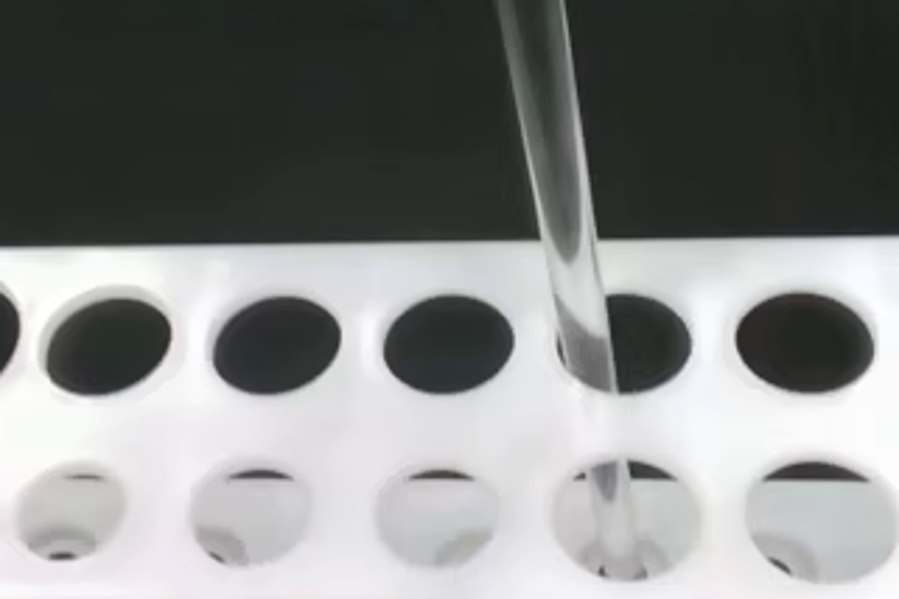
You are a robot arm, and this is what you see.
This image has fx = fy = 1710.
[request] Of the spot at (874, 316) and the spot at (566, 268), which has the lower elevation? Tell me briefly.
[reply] The one that's lower is the spot at (874, 316).
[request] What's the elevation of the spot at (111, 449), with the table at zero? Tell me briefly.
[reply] Measured up from the table, the spot at (111, 449) is at 0.087 m.
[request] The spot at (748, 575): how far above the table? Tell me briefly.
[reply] The spot at (748, 575) is 0.090 m above the table.
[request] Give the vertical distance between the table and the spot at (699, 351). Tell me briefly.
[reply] Measured up from the table, the spot at (699, 351) is at 0.089 m.
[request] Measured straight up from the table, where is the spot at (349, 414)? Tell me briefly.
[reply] Measured up from the table, the spot at (349, 414) is at 0.088 m.
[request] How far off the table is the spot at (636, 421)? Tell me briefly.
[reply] Measured up from the table, the spot at (636, 421) is at 0.089 m.
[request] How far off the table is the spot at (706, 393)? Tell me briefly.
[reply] Relative to the table, the height of the spot at (706, 393) is 0.089 m.
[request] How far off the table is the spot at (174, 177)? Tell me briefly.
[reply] Relative to the table, the height of the spot at (174, 177) is 0.000 m.
